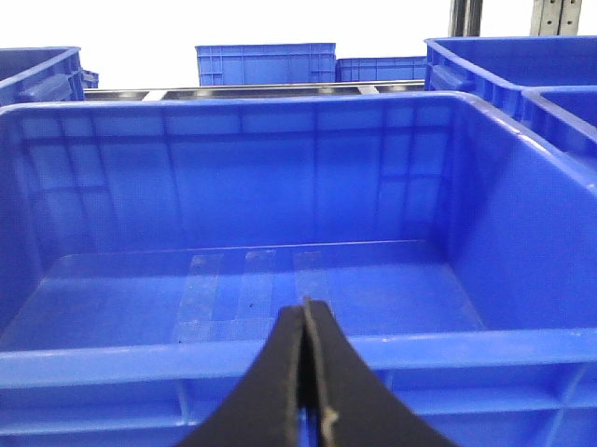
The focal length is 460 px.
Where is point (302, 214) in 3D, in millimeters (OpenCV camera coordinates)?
(7, 2, 475)

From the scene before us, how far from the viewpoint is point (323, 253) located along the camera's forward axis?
481 mm

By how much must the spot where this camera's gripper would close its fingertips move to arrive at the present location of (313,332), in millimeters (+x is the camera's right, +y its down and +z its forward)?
(1, -7, -21)

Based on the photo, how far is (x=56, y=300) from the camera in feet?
1.385

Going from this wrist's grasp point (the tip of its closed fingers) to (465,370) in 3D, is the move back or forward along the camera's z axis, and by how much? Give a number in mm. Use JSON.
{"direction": "forward", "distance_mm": 39}

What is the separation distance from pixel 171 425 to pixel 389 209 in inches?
14.03

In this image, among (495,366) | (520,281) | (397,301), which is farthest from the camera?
(397,301)

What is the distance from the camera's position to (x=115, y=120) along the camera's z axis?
418mm

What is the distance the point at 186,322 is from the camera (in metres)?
0.391

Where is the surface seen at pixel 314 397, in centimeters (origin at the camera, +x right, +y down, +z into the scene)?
(0.4, 3.5, 8.8)

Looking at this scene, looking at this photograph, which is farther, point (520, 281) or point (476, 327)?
point (476, 327)

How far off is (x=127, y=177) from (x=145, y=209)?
0.124 ft

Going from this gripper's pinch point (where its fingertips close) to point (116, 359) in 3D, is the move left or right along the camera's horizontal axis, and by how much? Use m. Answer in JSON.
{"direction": "left", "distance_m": 0.061}

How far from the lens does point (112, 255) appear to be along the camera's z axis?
0.484 metres

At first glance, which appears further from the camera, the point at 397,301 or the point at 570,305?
the point at 397,301

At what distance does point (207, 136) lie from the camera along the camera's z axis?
42.9 centimetres

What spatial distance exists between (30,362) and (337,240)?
0.368m

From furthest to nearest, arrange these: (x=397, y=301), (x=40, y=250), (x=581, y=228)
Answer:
(x=40, y=250), (x=397, y=301), (x=581, y=228)

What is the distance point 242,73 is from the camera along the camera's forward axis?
57.91 inches

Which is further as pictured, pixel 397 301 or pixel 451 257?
pixel 451 257

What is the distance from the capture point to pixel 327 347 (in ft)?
0.293

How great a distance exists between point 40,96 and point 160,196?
233 mm

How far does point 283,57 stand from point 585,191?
1.322 metres

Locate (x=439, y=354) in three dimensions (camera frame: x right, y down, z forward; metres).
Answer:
(0.047, 0.046, 0.150)

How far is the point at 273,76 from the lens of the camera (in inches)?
58.38

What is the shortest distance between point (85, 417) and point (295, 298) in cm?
27.0

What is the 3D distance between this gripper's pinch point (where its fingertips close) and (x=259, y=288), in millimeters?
320
